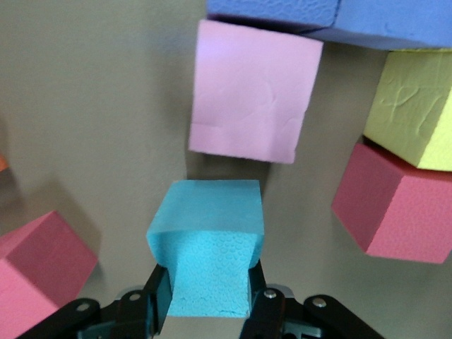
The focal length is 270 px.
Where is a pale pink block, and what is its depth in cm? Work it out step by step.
Location: (255, 74)
Edge pixels: (240, 157), (261, 29)
Span in pixels = sqrt((261 - 240)^2 + (157 - 29)^2) = 130 px
Real span: about 6.2 cm
Depth = focal length * real span / span in pixels = 270 * 6.2 / 130 = 12.9 cm
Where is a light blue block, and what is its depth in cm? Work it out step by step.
Location: (299, 14)
Edge pixels: (207, 15), (335, 15)
Span in pixels = 335 - 207 = 128 px
Real span: about 5.8 cm
Depth = focal length * real span / span in pixels = 270 * 5.8 / 128 = 12.2 cm
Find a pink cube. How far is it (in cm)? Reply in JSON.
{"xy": [47, 264], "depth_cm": 19.7}
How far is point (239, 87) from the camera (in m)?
0.131
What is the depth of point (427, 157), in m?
0.151
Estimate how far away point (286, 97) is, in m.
0.135
